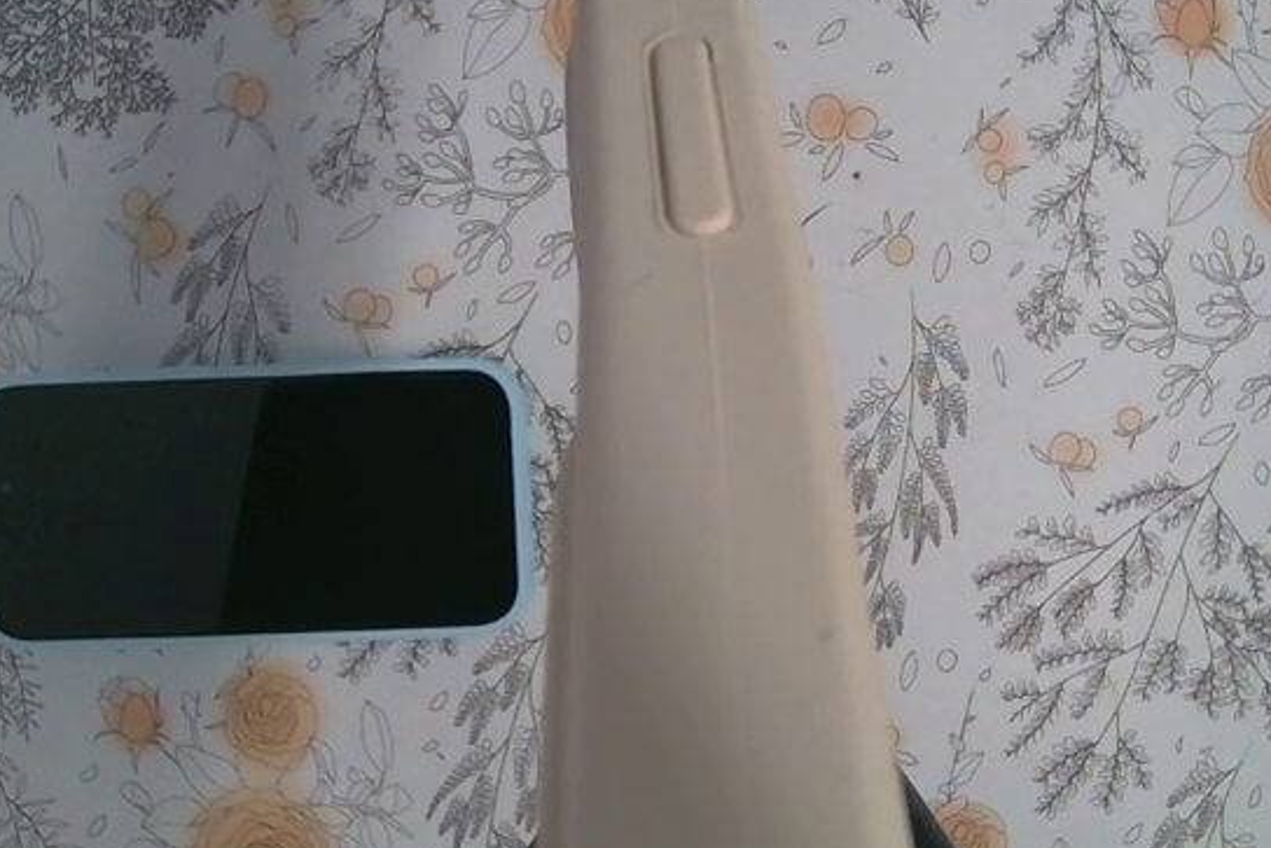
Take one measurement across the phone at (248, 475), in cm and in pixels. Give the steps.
Physical size ~ 7.2 cm
Edge pixels: (244, 371), (255, 635)
Size in the image = sqrt((255 - 244)**2 + (635 - 371)**2) = 264 px
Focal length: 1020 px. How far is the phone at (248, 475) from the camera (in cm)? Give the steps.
Distance from the camera = focal length * physical size / size in the image = 1020 * 7.2 / 264 = 27.8 cm
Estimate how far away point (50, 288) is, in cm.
28.2
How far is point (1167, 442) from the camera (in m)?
0.29
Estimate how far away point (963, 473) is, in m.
0.29
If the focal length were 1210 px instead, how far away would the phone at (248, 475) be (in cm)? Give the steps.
Distance from the camera = focal length * physical size / size in the image = 1210 * 7.2 / 264 = 33.0 cm
